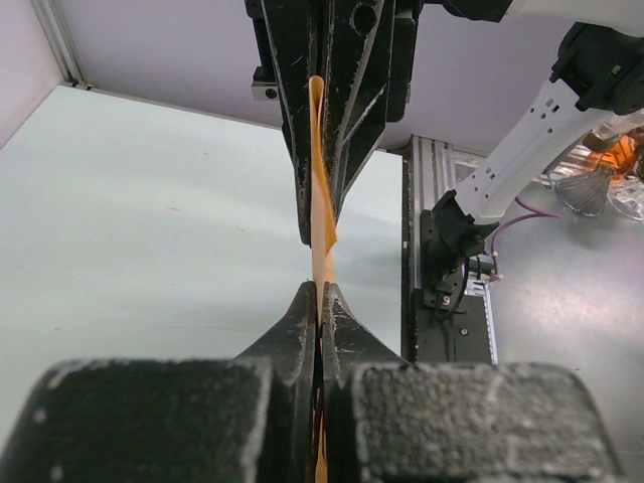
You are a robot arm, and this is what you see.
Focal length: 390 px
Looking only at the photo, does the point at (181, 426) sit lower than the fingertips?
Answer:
Yes.
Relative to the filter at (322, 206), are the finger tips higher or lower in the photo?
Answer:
In the photo, the finger tips appear lower than the filter at (322, 206).
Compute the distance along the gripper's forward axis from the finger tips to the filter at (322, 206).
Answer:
The filter at (322, 206) is 1.3 cm ahead.
